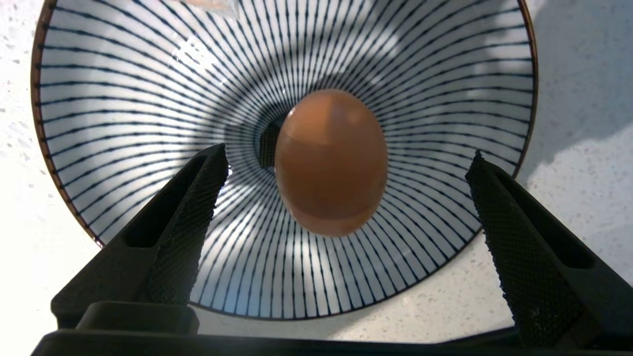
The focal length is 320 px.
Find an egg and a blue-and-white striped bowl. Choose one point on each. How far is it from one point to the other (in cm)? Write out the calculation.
Egg: pixel (331, 163), depth ≈ 10.9 cm
Blue-and-white striped bowl: pixel (123, 73), depth ≈ 11.8 cm
Difference in the image plane ≈ 8.4 cm
Depth difference = 11.8 - 10.9 = 0.9 cm
Straight-line distance = √(difference in the image plane² + depth difference²) = √(8.4² + 0.9²) = 8.4 cm
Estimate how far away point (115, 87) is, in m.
0.118
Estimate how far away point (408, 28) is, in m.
0.123
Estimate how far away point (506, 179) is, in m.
0.106
